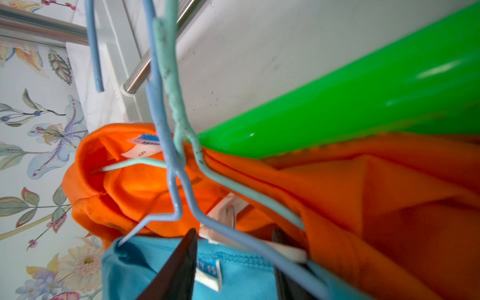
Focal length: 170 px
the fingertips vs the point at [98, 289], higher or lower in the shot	higher
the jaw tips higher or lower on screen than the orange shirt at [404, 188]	lower
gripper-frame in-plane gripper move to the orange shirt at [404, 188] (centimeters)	right: 6.8; up: 4.3
